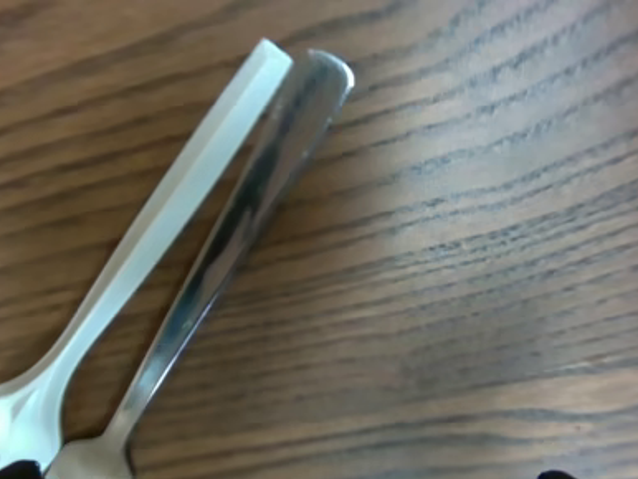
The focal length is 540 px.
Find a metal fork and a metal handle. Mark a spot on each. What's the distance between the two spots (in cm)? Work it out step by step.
Metal fork: at (88, 473), depth ~ 16.2 cm
Metal handle: at (313, 91), depth ~ 13.0 cm
Gap across the image ~ 12.3 cm
Depth gap = 16.2 - 13.0 = 3.2 cm
Total distance = sqrt(gap across the image**2 + depth gap**2) = sqrt(12.3**2 + 3.2**2) = 12.7 cm
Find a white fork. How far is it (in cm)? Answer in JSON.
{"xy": [12, 430], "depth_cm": 15.9}
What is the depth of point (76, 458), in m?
0.16
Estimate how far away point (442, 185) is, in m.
0.13
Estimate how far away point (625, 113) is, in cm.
12.3
